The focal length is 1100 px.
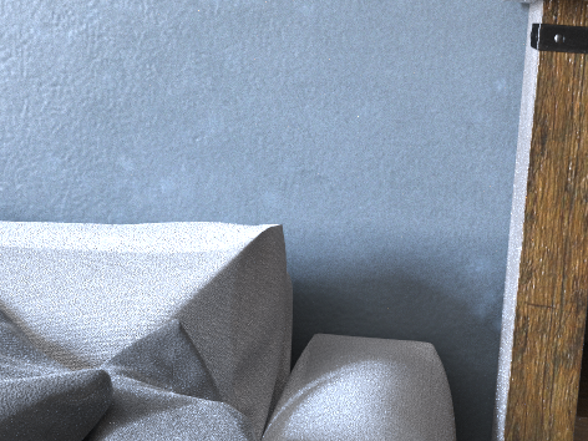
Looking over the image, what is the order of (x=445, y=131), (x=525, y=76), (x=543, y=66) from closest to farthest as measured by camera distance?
(x=543, y=66), (x=525, y=76), (x=445, y=131)

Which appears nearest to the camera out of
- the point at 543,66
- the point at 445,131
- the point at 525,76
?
the point at 543,66

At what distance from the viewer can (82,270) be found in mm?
1525

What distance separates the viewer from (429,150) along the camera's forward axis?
174 centimetres

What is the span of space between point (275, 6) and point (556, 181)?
0.63 meters

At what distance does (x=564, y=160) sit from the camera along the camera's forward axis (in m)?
1.29

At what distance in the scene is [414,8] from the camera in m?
1.70

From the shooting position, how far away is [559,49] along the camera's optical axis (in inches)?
49.8

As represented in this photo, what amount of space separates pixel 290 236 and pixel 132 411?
0.62 metres

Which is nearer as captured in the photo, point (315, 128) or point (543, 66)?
point (543, 66)

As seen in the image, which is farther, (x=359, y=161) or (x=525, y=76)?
(x=359, y=161)

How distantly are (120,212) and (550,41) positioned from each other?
0.84 meters

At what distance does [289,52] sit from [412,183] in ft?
0.93

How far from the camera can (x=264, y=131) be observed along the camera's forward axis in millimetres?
1778

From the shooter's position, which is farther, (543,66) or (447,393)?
(447,393)

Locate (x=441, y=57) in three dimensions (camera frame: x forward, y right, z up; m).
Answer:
(1.71, 0.23, 0.25)

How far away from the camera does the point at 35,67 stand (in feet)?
5.98

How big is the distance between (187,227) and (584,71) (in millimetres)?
620

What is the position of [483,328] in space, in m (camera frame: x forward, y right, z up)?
(1.77, 0.31, -0.18)

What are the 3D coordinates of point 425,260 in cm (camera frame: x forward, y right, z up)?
(177, 21, -7)

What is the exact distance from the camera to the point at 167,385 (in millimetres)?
1402

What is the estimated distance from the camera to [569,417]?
52.9 inches

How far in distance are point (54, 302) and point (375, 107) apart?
0.58 meters
